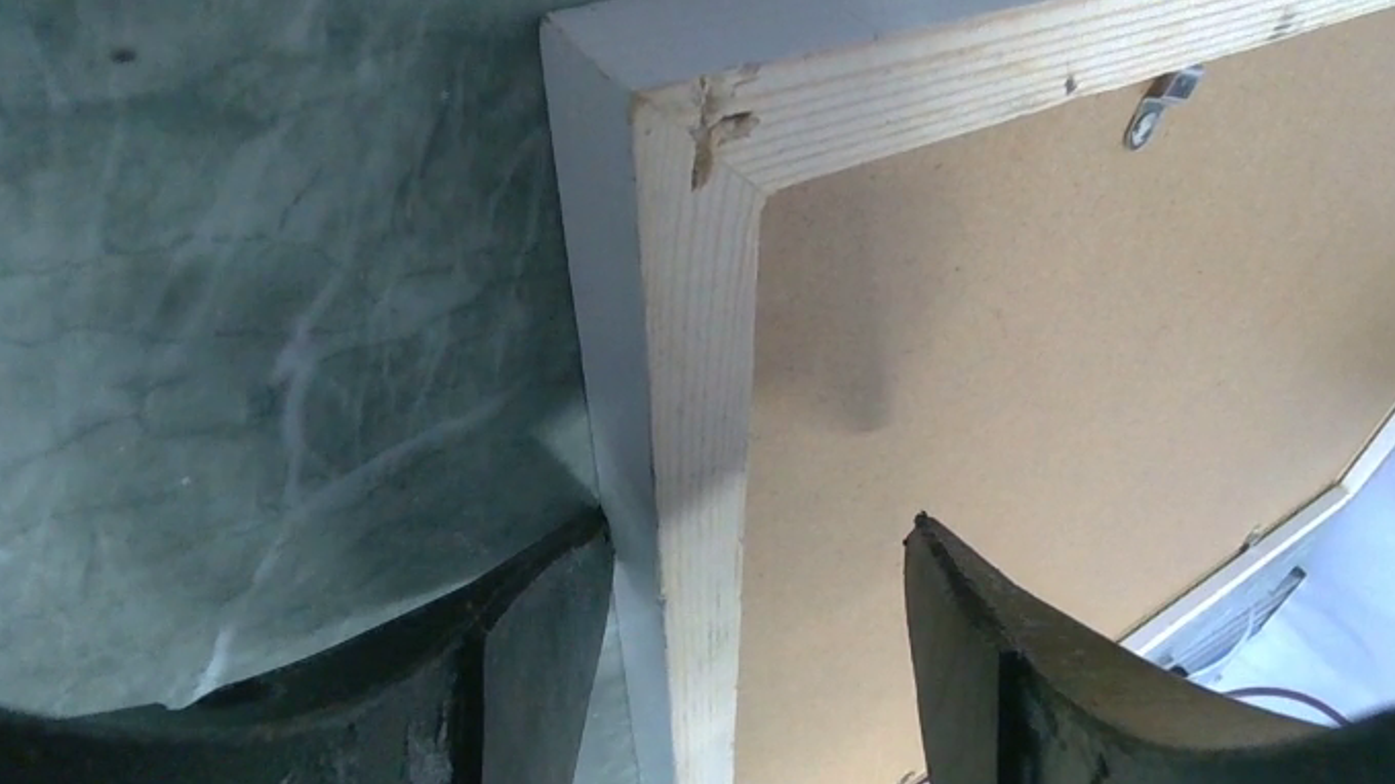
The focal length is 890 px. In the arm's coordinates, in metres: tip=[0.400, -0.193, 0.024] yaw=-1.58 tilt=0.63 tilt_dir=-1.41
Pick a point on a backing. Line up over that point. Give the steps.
Backing: pixel (1067, 317)
Spot straight below the gripper: (708, 480)
Error right in the image ≈ 0.086 m
Error up in the image ≈ 0.002 m
Image right, in the arm's axes = (cos(yaw), sin(yaw)) = (cos(-1.58), sin(-1.58)) = (-0.009, -1.000)
Image up, in the arm's axes = (-sin(yaw), cos(yaw)) = (1.000, -0.009)
Move = error right * image right + error up * image up = 0.086 * (-0.009, -1.000) + 0.002 * (1.000, -0.009) = (0.001, -0.086) m
New position = tip + move = (0.400, -0.193) + (0.001, -0.086) = (0.401, -0.279) m
Distance to move = sqrt(0.001^2 + (-0.086)^2) = 0.086 m
Lined up to begin with (within 0.02 m)? 0.086 >= 0.02, so no
